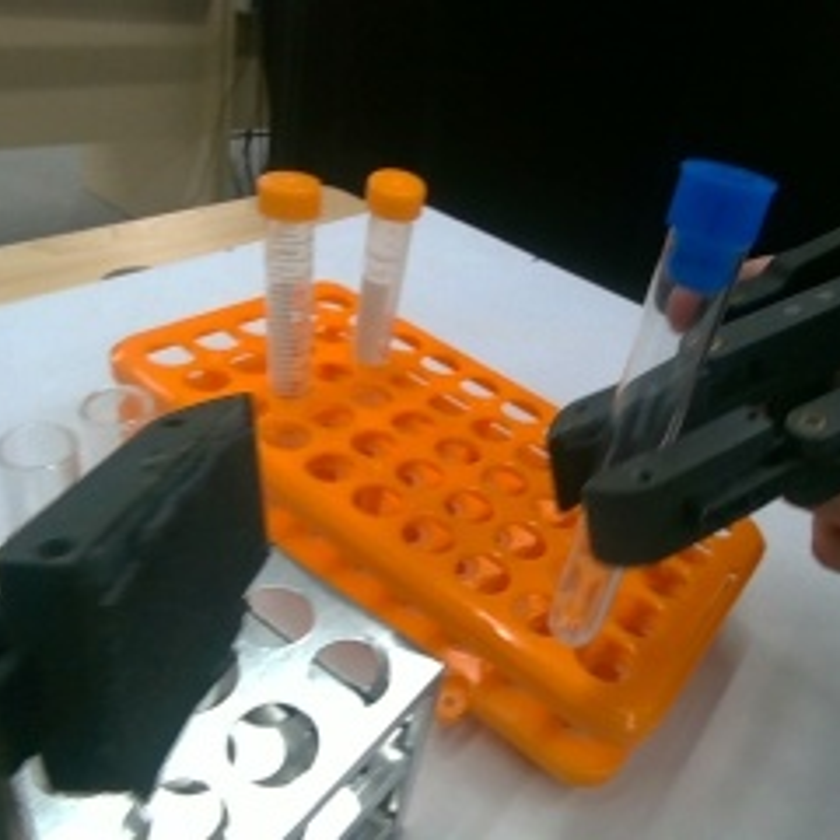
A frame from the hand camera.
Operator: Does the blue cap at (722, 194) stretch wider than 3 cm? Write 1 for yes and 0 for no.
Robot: 0
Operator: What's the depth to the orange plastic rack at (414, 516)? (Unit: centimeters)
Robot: Roughly 25.4 cm from the viewpoint.
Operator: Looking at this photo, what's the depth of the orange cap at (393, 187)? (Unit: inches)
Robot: The camera is 10.9 in from the orange cap at (393, 187).
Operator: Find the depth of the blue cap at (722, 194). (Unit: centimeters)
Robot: 12.6 cm from the camera.
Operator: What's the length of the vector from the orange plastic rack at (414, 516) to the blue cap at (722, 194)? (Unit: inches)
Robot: ~6.3 in
